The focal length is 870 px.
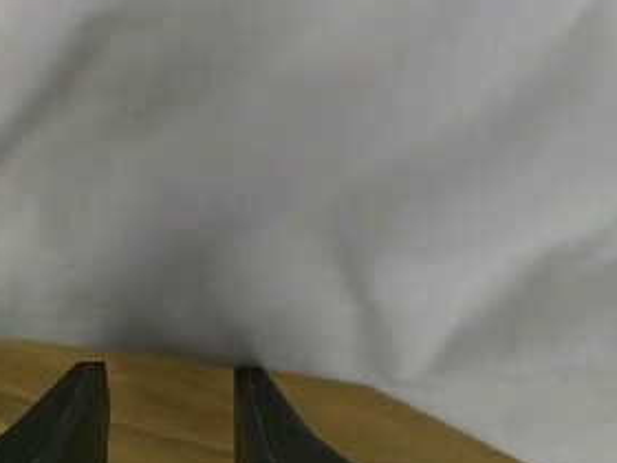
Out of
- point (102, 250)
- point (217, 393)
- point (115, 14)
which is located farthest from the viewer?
point (217, 393)

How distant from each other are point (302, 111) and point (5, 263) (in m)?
0.056

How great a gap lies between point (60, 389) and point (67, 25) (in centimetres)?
5.2

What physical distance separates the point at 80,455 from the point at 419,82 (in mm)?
67

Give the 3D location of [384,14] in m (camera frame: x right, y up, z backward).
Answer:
(0.010, 0.028, -0.116)

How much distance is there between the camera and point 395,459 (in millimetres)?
166

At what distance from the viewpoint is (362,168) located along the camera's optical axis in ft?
0.418

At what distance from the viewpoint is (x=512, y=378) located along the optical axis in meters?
0.146

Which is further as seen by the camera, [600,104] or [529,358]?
[529,358]

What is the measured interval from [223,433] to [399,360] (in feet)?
0.146

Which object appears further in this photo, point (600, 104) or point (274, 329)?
point (274, 329)

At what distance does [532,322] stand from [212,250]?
5.1 centimetres

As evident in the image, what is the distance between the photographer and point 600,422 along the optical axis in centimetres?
15.1

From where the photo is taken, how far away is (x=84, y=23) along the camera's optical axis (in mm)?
117

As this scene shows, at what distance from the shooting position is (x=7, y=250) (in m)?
0.138

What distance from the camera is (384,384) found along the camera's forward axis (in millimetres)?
149

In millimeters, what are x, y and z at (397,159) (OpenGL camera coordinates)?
(12, 10, -126)

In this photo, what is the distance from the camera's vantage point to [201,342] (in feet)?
0.489

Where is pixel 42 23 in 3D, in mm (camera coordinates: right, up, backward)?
(-37, 29, -117)

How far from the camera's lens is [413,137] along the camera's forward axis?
124 millimetres

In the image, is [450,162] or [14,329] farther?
[14,329]

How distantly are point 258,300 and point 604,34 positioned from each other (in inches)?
2.50

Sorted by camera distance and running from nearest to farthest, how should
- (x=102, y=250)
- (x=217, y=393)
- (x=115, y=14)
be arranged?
(x=115, y=14)
(x=102, y=250)
(x=217, y=393)
